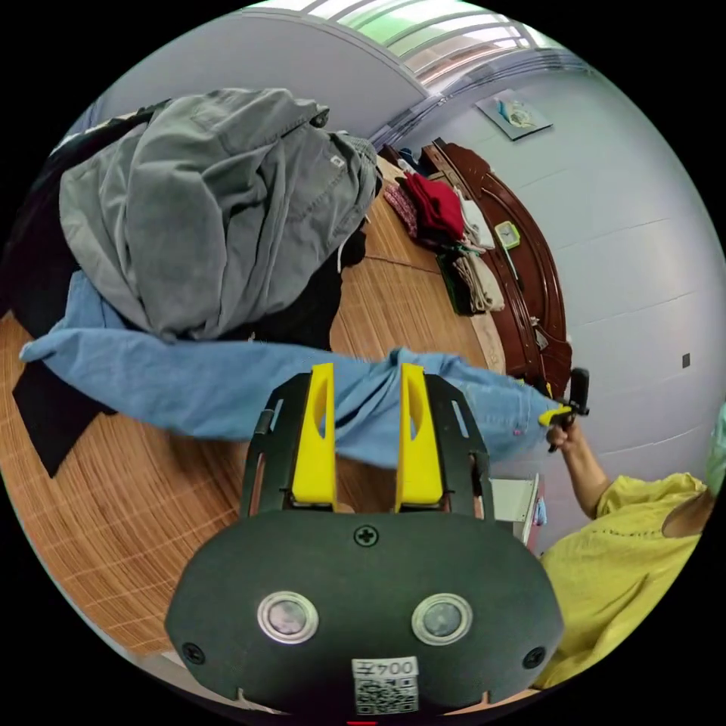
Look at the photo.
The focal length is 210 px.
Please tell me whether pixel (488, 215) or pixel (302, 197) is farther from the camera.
pixel (488, 215)
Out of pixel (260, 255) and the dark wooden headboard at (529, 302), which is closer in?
pixel (260, 255)
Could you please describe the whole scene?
A black gripper with yellow fingers is positioned at a light blue denim garment above a bed covered with a brown striped mat. A pile of grey and black clothing lies on the bed, and more folded fabric sits near a dark carved wooden headboard. On the right, a person in a yellow top is holding another black and yellow device at the end of the blue garment.
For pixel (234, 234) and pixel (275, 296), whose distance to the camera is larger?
pixel (275, 296)
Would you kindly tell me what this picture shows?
It shows a fisheye view of a bedroom where a person and a black and yellow gripper are handling a light blue denim garment over a bed with clothes on it.
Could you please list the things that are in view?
In view are a gripper, a blue denim garment, grey and black clothes, a bed with a mat, a wooden headboard, folded fabrics, a small green-framed clock, a window and a person in yellow.
